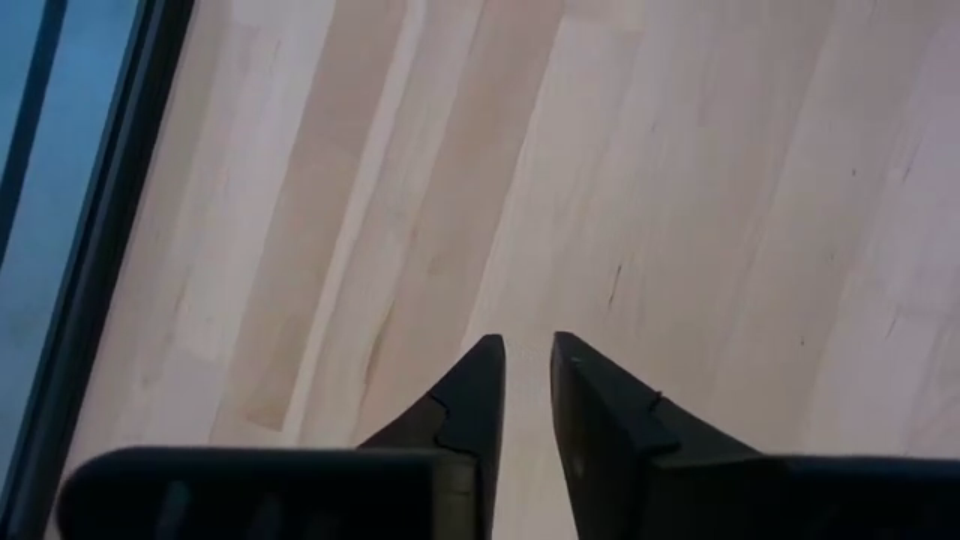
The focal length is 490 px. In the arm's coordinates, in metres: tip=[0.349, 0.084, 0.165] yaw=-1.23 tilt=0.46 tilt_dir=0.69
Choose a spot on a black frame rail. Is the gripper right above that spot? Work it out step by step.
Black frame rail: at (158, 35)
Spot straight below the gripper: (553, 331)
Error right in the image ≈ -0.245 m
Error up in the image ≈ 0.188 m
Image right, in the arm's axes = (cos(yaw), sin(yaw)) = (cos(-1.23), sin(-1.23)) = (0.334, -0.942)
Image up, in the arm's axes = (-sin(yaw), cos(yaw)) = (0.942, 0.334)
Move = error right · image right + error up · image up = -0.245 · (0.334, -0.942) + 0.188 · (0.942, 0.334) = (0.095, 0.294) m
Target = tip + move = (0.349, 0.084) + (0.095, 0.294) = (0.444, 0.378) m
Length of the move = √(0.095² + 0.294²) = 0.309 m
Lined up (within 0.02 m)? 0.309 ≥ 0.02, so no
